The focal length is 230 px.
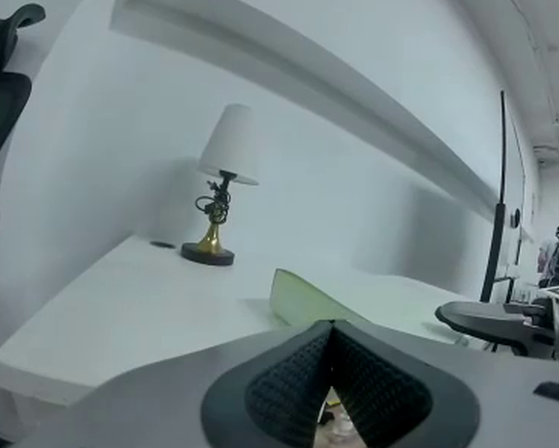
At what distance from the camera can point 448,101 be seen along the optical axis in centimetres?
101.2

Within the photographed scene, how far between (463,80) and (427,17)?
54.1 cm

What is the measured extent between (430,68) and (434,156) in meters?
0.55

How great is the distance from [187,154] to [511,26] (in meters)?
3.11

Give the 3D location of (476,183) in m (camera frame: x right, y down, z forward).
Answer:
(1.544, -0.307, 1.350)

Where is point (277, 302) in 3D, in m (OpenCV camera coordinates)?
(-0.004, 0.112, 0.321)

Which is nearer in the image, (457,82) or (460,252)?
(457,82)

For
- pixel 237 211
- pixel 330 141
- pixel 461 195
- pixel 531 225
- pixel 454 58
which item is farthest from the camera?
pixel 531 225

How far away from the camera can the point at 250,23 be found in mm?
606

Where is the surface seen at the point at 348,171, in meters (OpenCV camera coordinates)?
(0.296, -0.230, 0.931)

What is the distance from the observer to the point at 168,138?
652 millimetres

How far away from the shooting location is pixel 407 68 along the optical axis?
0.83 meters

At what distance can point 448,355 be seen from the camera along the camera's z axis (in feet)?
0.21

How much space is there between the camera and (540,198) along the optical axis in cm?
274.2

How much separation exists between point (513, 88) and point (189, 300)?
156.98 inches

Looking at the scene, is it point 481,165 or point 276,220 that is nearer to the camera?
point 276,220

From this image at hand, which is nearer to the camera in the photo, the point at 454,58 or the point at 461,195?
the point at 454,58

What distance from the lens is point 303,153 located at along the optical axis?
2.745 feet

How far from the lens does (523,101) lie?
71.11 inches

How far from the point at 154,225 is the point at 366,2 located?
1.24m

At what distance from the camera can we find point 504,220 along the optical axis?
0.65 m

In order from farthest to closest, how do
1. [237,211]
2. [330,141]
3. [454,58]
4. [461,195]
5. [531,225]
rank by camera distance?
1. [531,225]
2. [461,195]
3. [454,58]
4. [330,141]
5. [237,211]

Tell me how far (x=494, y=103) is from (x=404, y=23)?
159.1cm
